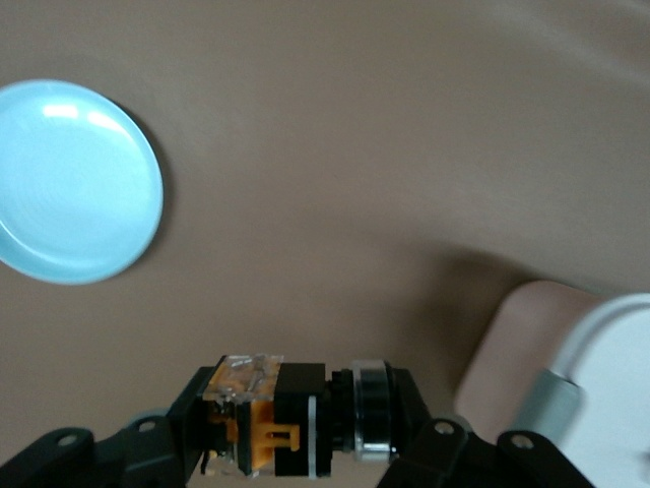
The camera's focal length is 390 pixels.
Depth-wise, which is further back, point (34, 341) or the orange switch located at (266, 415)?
My answer is point (34, 341).

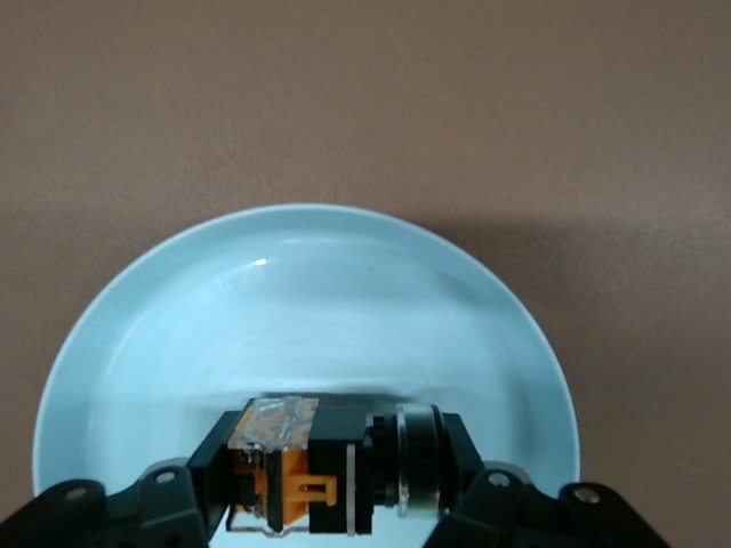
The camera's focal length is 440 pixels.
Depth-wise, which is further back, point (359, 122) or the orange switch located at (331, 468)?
My answer is point (359, 122).

